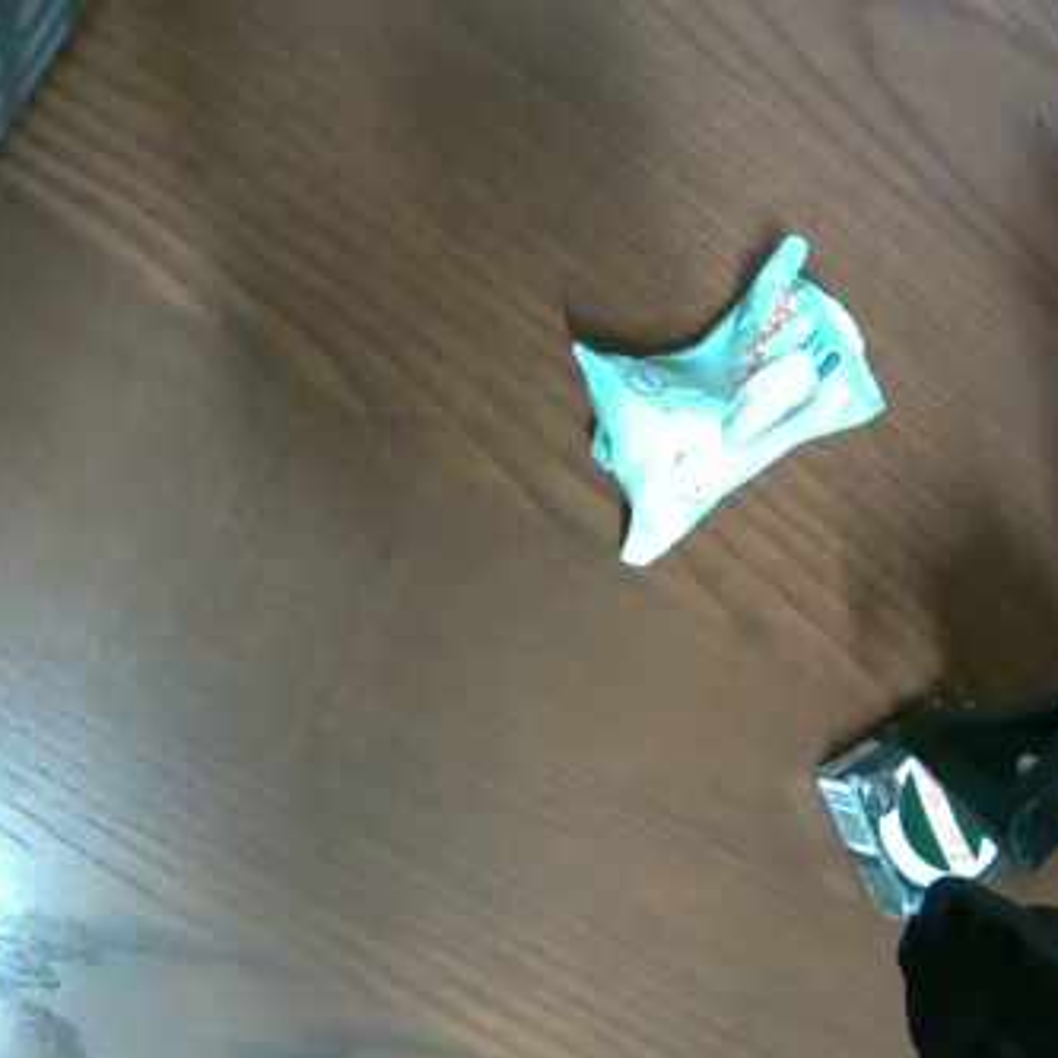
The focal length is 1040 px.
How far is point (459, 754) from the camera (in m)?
0.370
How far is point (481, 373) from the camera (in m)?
0.372
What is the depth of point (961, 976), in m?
0.082
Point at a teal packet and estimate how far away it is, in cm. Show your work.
Pixel: (703, 411)
Opposite edges: (597, 461), (855, 330)
Apparent size = √((855 − 597)² + (461 − 330)²) = 289 px
Actual size ≈ 10.6 cm
Depth = focal length × actual size / apparent size = 1040 × 10.6 / 289 = 38.1 cm
